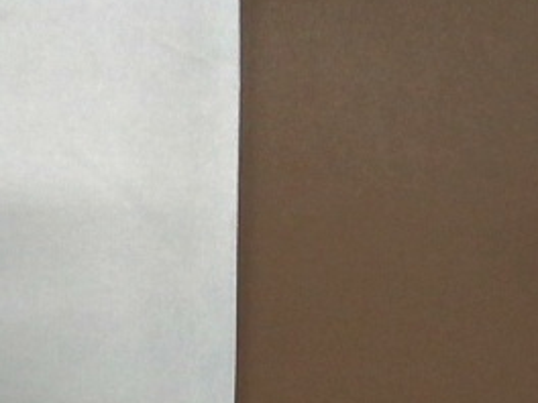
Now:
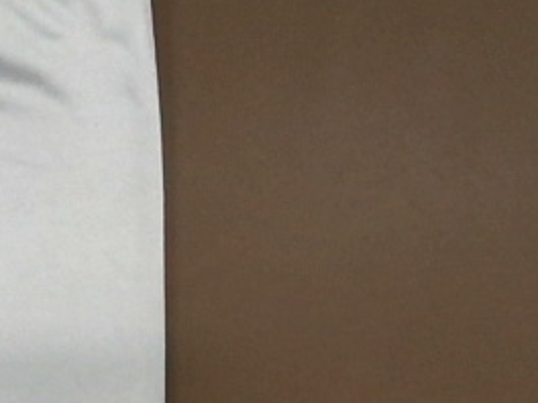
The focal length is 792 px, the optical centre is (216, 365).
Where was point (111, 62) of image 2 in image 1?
out of view
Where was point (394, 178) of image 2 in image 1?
out of view
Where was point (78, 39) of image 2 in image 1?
out of view
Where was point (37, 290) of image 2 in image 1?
out of view
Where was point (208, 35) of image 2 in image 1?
out of view
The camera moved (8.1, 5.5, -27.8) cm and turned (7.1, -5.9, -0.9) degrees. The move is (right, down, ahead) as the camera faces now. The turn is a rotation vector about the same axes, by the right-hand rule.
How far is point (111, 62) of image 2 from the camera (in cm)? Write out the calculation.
Match in image 1: out of view, so can't triangulate
Depth ≈ 58.1 cm
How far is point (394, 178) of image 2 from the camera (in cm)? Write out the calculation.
Match in image 1: out of view, so can't triangulate
Depth ≈ 58.9 cm
